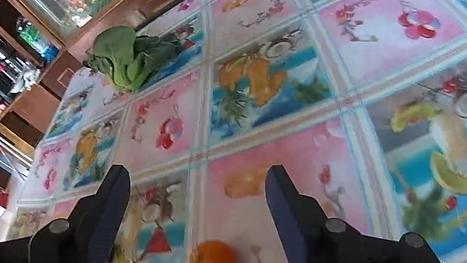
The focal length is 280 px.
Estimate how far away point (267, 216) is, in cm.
18.6
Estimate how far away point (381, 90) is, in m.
0.187
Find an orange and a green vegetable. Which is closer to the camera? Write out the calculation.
Orange: pixel (212, 260), depth ≈ 16.4 cm
Green vegetable: pixel (127, 58), depth ≈ 40.6 cm
Comparison: 16.4 < 40.6
Closer to the camera: orange
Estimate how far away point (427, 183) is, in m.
0.125
